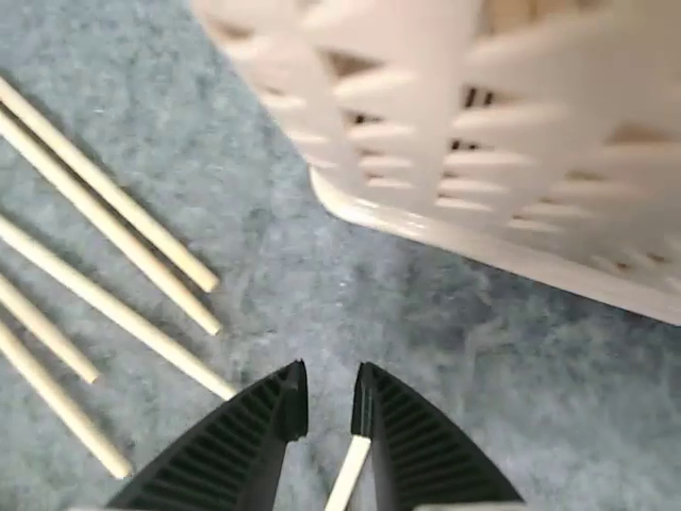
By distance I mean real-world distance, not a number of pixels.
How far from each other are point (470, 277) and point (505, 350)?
2.4cm

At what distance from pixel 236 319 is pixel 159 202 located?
0.04 metres

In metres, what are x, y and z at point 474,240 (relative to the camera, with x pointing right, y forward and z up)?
(0.037, 0.129, 0.002)

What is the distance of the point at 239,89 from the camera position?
14.7 centimetres

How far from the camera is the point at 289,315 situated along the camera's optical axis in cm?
15.3

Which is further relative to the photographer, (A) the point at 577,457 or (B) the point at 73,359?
(B) the point at 73,359

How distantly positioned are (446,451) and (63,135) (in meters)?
0.15

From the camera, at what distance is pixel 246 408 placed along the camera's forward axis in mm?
96

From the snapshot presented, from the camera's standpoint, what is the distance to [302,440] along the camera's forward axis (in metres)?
0.16

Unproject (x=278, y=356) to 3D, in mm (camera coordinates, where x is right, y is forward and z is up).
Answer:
(-18, 155, -34)

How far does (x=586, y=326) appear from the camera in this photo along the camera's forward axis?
0.14 meters

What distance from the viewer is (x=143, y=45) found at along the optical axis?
151 mm

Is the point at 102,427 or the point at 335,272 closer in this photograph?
the point at 335,272

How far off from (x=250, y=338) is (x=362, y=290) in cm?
4.0

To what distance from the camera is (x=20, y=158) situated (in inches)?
6.47

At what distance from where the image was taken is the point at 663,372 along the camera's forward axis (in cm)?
13.5

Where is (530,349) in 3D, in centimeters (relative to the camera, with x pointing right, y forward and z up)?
(5.7, 14.1, -2.9)

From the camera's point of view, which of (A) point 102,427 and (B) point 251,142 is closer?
(B) point 251,142

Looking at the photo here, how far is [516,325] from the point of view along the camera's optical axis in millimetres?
141

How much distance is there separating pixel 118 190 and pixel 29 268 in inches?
1.80

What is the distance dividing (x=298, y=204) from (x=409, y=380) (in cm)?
6.4
